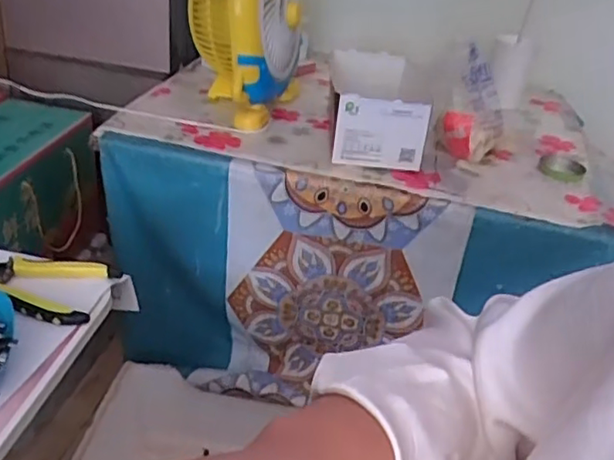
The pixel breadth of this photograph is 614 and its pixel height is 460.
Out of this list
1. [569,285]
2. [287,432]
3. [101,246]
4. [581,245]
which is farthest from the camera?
[101,246]

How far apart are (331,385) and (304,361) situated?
65.2 cm

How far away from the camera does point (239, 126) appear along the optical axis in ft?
2.92

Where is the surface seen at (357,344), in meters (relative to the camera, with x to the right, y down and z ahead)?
(0.075, 0.168, 0.906)

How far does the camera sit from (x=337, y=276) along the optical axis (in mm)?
866

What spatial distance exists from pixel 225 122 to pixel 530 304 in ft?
2.08

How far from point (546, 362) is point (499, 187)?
58.3cm

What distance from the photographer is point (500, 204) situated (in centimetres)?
79.9

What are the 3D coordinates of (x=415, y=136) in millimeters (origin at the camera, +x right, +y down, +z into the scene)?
(144, -124, 820)

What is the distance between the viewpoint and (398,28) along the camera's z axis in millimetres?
1088

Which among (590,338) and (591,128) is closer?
(590,338)

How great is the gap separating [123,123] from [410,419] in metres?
0.68

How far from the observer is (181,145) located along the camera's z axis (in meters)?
0.81

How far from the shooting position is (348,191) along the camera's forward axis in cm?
79.6

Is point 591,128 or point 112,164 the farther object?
point 591,128

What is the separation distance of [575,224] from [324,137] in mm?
369

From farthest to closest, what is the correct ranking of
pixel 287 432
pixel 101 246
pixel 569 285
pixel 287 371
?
pixel 101 246 → pixel 287 371 → pixel 569 285 → pixel 287 432

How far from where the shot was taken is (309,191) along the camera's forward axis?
0.81m

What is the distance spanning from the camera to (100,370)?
1019 mm

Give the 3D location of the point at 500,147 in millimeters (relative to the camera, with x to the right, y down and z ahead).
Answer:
(287, -122, 920)

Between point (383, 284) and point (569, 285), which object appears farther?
point (383, 284)

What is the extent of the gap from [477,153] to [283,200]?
292 mm

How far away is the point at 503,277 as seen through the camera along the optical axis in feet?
2.62
